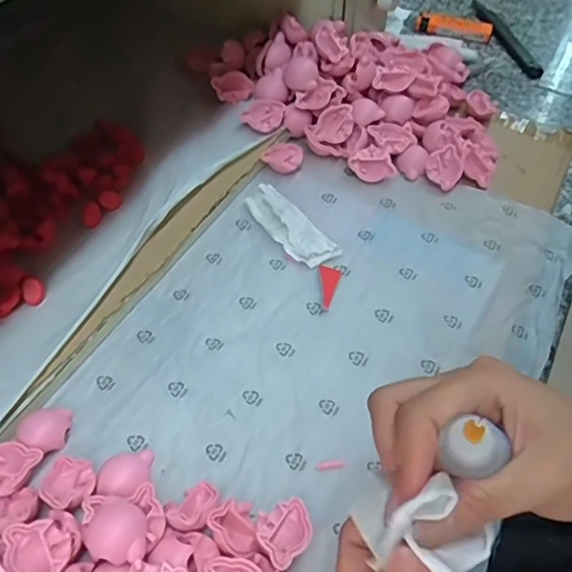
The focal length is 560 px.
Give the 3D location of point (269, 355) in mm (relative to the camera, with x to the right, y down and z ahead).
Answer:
(-11, 44, 356)

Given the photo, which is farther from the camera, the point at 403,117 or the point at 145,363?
the point at 403,117

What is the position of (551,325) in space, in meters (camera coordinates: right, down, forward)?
(0.181, 0.027, 0.384)

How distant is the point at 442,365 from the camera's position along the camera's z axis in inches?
14.01

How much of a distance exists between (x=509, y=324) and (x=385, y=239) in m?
0.104

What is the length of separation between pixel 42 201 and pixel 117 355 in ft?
0.428

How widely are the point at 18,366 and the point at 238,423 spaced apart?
136mm

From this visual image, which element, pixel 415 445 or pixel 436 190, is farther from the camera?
pixel 436 190

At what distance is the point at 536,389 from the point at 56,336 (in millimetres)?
271

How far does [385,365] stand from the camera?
354 mm

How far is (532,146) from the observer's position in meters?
0.485

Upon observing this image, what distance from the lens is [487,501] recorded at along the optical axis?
0.198 meters

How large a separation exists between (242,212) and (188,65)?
0.551 ft

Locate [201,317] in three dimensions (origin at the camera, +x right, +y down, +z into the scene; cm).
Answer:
(-5.6, 2.1, 37.2)

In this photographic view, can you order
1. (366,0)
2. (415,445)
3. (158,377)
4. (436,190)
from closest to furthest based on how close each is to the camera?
1. (415,445)
2. (158,377)
3. (436,190)
4. (366,0)

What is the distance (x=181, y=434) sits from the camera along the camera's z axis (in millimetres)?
327

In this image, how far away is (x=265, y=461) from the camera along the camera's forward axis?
1.035ft

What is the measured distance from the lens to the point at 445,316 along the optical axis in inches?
14.81

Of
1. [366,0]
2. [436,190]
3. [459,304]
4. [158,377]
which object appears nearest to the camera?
[158,377]

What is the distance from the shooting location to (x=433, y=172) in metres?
0.450

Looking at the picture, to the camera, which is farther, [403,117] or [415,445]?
[403,117]

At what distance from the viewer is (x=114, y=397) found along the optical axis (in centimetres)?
33.9

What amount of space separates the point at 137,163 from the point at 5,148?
11.1cm
